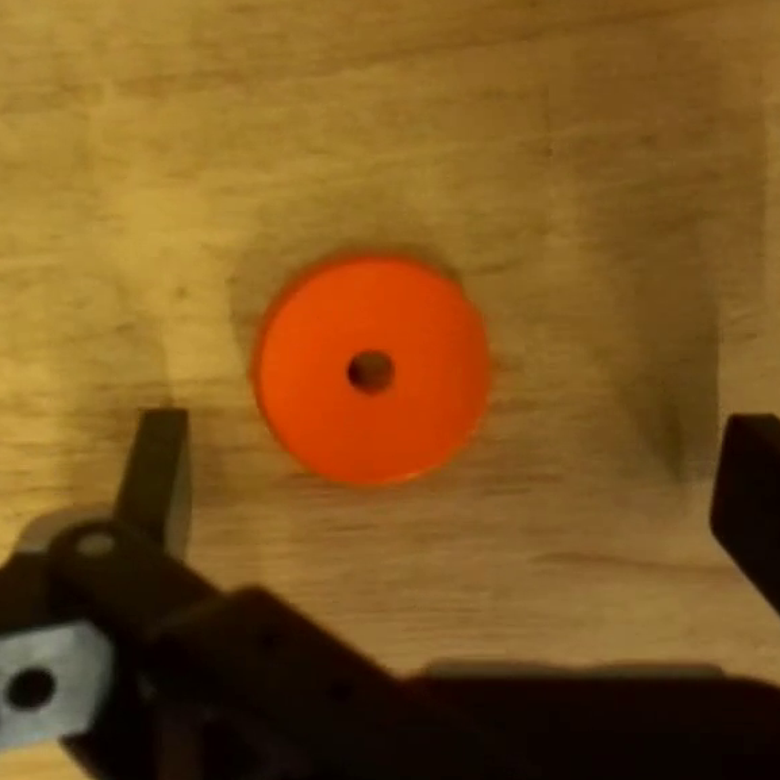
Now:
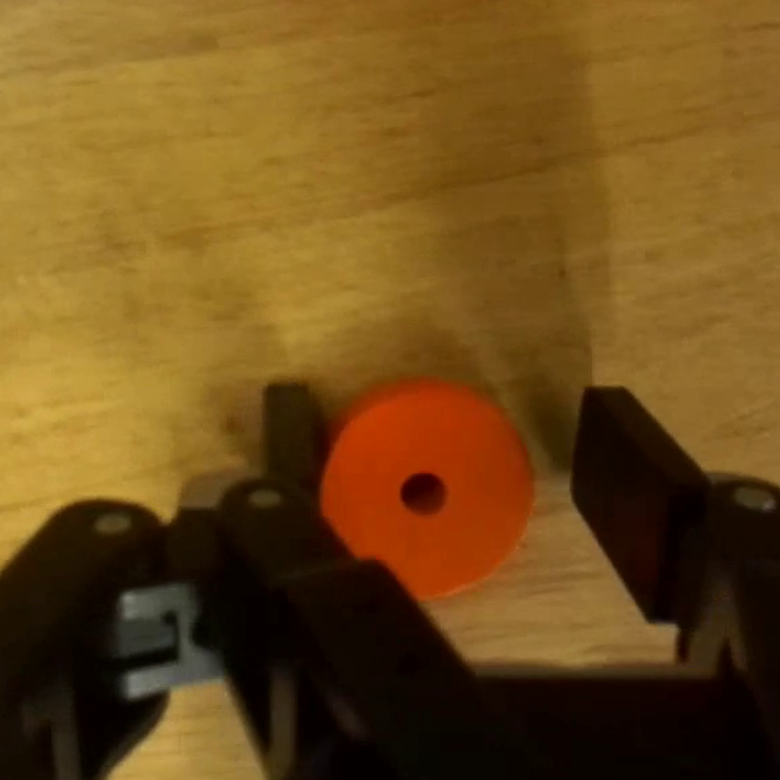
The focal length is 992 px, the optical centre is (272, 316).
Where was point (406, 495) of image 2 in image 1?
[352, 372]
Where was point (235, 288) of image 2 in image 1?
[196, 144]
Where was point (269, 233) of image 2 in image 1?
[235, 86]
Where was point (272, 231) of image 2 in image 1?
[238, 85]
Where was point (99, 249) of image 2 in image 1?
[52, 91]
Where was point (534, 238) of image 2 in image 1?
[520, 112]
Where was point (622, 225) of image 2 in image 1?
[616, 104]
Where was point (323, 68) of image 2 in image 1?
out of view
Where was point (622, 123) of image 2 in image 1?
out of view
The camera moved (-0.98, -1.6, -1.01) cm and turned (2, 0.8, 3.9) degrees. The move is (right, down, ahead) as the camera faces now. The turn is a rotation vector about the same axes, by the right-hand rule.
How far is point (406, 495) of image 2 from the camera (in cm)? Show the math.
In image 1: (352, 372)
Lens distortion: small
Corrected for the turn = (352, 372) rotated by (-2, -0.8, -3.9) degrees = (343, 402)
Disparity in y = 402 − 495 = -93 px
Pixels from centre = 402 − 316 = 86 px
Depth = (focal length × move down − pixels from centre × move ahead) ÷ disparity = (992 × (-1.6) − 86 × (-1.01)) ÷ (-93) = (-1587.2 − (-86.86)) ÷ (-93) = -1500.34 ÷ (-93) = 16.1 cm
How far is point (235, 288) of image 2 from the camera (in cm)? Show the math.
In image 1: (196, 144)
Lens distortion: small
Corrected for the turn = (196, 144) rotated by (-2, -0.8, -3.9) degrees = (172, 185)
Disparity in y = 185 − 288 = -103 px
Pixels from centre = 185 − 316 = -131 px
Depth = (focal length × move down − pixels from centre × move ahead) ÷ disparity = (992 × (-1.6) − (-131) × (-1.01)) ÷ (-103) = (-1587.2 − 132.31) ÷ (-103) = -1719.51 ÷ (-103) = 16.7 cm
